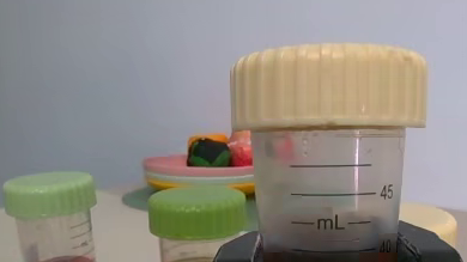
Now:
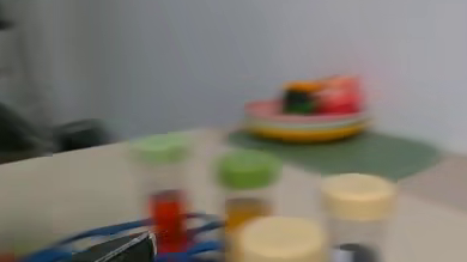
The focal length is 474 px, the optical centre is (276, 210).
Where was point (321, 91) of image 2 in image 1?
[230, 143]
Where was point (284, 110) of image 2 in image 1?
[192, 164]
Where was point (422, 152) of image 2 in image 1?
hidden
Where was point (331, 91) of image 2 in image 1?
[243, 141]
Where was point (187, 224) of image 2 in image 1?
out of view
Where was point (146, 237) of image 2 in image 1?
on the gripper
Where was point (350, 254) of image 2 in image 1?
out of view
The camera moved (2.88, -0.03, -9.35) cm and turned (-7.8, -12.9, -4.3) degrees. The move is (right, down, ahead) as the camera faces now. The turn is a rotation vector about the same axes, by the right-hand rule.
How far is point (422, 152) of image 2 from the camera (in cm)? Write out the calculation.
Match in image 1: hidden, so can't triangulate
Estimated depth ~ 68.6 cm
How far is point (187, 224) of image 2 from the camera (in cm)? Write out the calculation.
Match in image 1: out of view, so can't triangulate
Estimated depth ~ 31.8 cm
